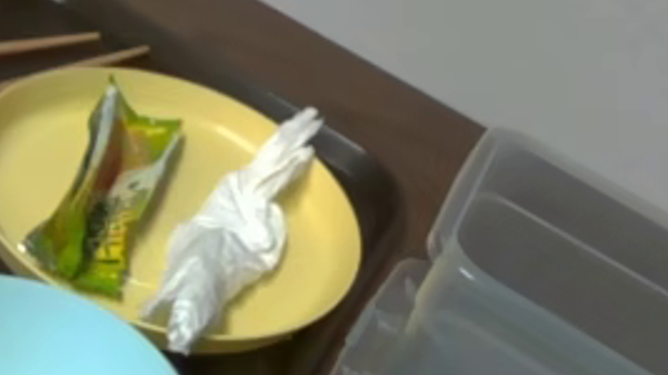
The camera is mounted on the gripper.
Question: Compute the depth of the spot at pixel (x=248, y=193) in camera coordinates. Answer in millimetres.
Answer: 395 millimetres

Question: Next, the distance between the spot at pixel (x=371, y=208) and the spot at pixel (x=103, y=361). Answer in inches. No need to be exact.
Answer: 9 inches

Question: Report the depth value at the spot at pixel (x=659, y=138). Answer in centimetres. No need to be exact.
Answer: 58 centimetres

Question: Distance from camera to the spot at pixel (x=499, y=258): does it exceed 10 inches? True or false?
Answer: true

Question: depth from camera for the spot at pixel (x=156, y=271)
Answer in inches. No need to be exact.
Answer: 14 inches

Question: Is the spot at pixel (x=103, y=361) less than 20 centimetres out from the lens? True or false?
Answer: false

